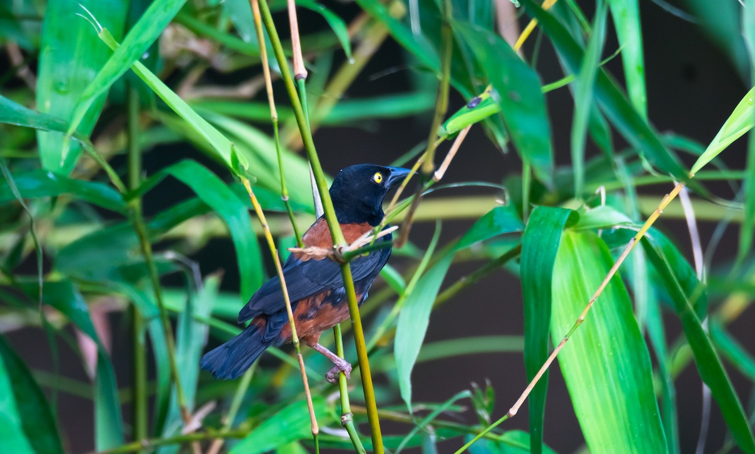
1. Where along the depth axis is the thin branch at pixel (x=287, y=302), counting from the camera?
0.427 m
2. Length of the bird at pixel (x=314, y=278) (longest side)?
0.135 m
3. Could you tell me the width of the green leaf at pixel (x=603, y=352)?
0.045 m
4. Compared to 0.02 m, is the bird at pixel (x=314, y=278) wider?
yes
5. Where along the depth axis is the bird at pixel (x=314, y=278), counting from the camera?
0.491 m
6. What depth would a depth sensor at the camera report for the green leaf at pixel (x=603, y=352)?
0.513 m
